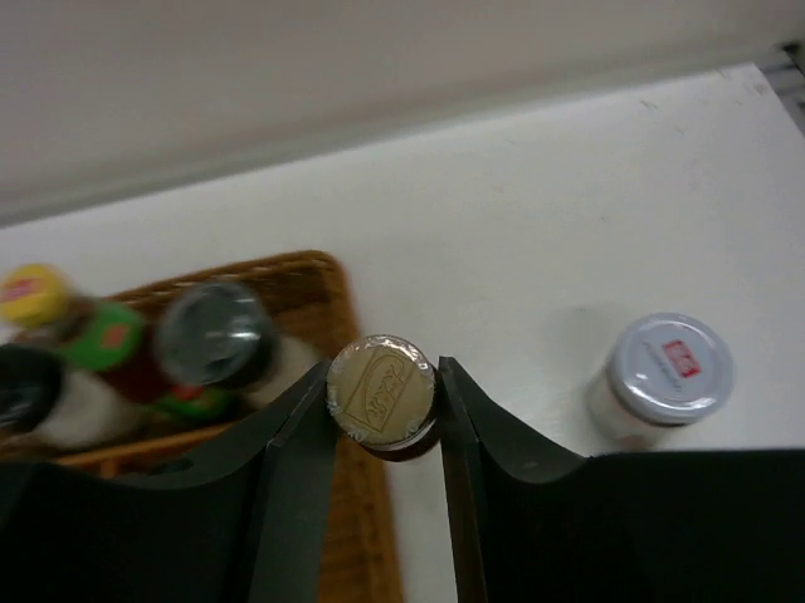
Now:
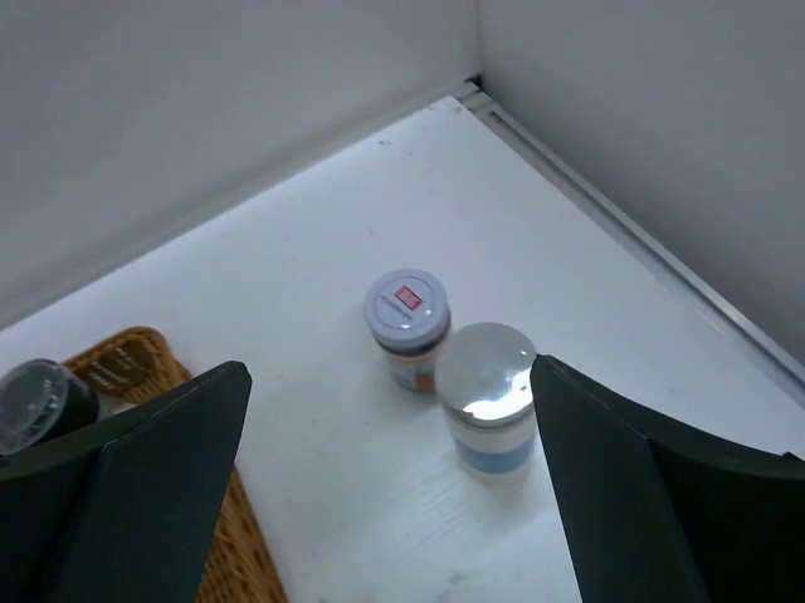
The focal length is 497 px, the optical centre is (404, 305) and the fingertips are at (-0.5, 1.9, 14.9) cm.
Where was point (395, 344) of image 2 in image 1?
[634, 405]
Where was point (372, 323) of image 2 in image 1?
[621, 371]
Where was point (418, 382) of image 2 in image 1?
[624, 439]
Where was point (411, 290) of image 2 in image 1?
[688, 350]
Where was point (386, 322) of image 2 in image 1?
[641, 377]
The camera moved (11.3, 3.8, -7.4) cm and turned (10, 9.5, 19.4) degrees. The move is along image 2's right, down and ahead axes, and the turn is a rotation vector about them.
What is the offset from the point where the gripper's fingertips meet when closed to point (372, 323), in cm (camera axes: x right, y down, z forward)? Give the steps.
Match in image 1: (621, 371)
Lens distortion: small
Corrected for the turn = (621, 371) rotated by (-10, -9.5, -19.4) degrees = (557, 393)
Shift in x = 557 - 372 = 185 px
Pixels from centre = 557 - 404 = 153 px
Depth = (focal length * move right - pixels from centre * move ahead) / shift = (497 * 11.3 - 153 * (-7.4)) / 185 = (5616.1 - (-1132.2)) / 185 = 6748.3 / 185 = 36.5 cm
Right of the camera = (x - centre x) * depth / focal length = (372 - 404) * 36.5 / 497 = -2.4 cm
Down from the camera = (y - centre y) * depth / focal length = (323 - 305) * 36.5 / 497 = 1.3 cm
Offset = (right, down, depth) - fingertips = (-2.4, 1.3, 36.5) - (-0.5, 1.9, 14.9) = (-1.9, -0.6, 21.6) cm
Would closing now pinch that exact spot? no
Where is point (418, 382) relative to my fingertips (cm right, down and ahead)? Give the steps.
Match in image 1: (624, 439)
Lens distortion: small
Corrected for the turn = (624, 439) rotated by (-10, -9.5, -19.4) degrees = (586, 456)
Shift in x = 586 - 418 = 168 px
Pixels from centre = 586 - 404 = 182 px
Depth = (focal length * move right - pixels from centre * move ahead) / shift = (497 * 11.3 - 182 * (-7.4)) / 168 = (5616.1 - (-1346.8)) / 168 = 6962.9 / 168 = 41.4 cm
Right of the camera = (x - centre x) * depth / focal length = (418 - 404) * 41.4 / 497 = 1.2 cm
Down from the camera = (y - centre y) * depth / focal length = (382 - 305) * 41.4 / 497 = 6.4 cm
Offset = (right, down, depth) - fingertips = (1.2, 6.4, 41.4) - (-0.5, 1.9, 14.9) = (1.7, 4.5, 26.5) cm
Would closing now pinch that exact spot? no
